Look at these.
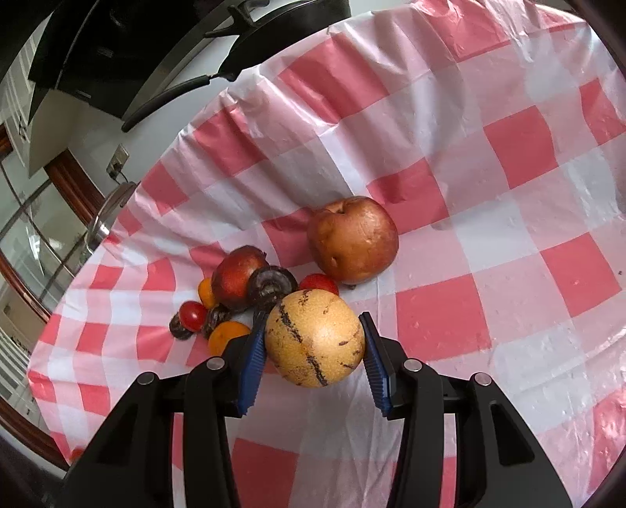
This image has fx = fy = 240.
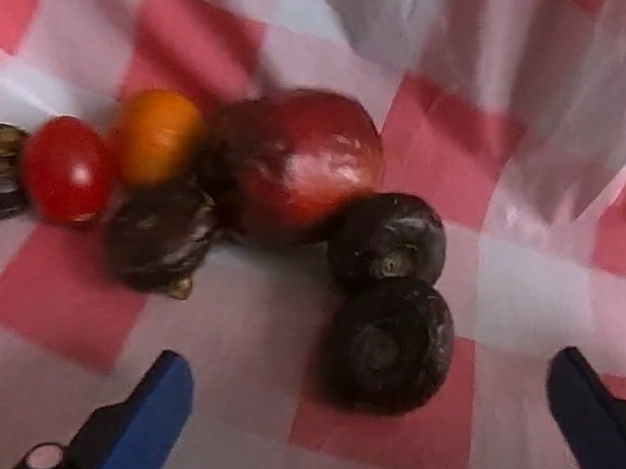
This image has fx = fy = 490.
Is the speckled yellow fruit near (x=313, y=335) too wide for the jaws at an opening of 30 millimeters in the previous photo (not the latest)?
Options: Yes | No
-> Yes
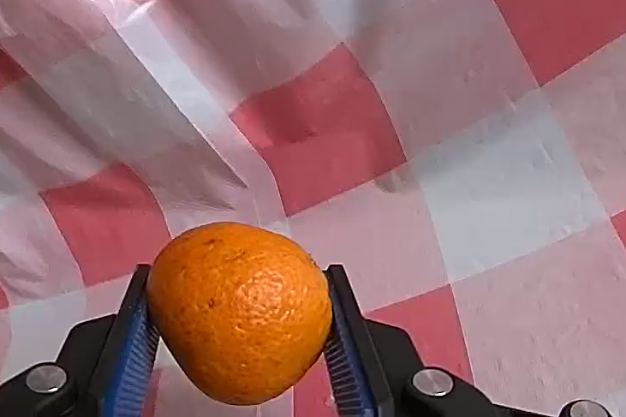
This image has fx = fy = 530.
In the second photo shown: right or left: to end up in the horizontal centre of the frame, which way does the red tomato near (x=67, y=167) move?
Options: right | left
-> right
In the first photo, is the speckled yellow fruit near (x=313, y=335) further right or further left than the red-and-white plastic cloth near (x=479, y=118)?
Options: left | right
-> left
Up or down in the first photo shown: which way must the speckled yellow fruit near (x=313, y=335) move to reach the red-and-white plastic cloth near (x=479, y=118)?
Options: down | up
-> up
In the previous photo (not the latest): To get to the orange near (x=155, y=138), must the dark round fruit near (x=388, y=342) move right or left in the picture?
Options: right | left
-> left
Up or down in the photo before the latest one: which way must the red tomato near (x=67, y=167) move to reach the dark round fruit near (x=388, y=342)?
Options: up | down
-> down
